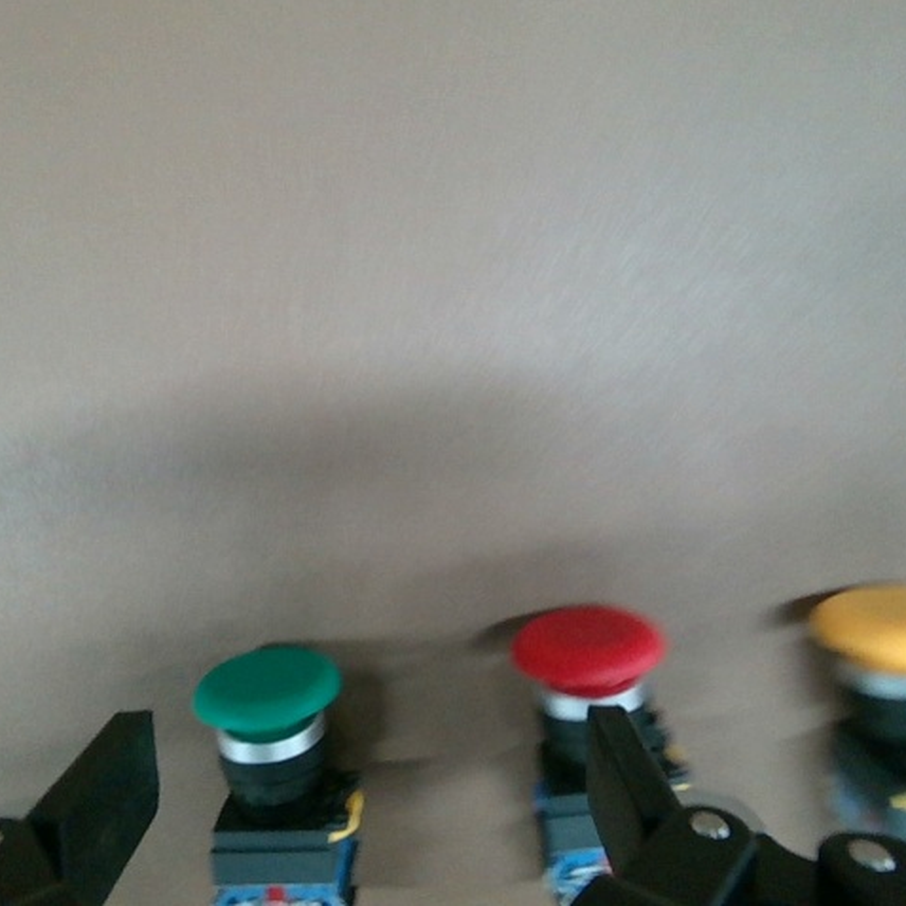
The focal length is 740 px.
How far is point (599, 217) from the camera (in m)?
0.193
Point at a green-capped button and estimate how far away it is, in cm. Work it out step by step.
Pixel: (266, 692)
Opposite edges: (201, 719), (336, 669)
Apparent span = sqrt((336 - 201)^2 + (719 - 669)^2) = 144 px
Real span ≈ 3.7 cm
Depth = focal length * real span / apparent span = 740 * 3.7 / 144 = 19.0 cm
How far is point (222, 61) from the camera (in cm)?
19.5
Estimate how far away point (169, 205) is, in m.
0.201
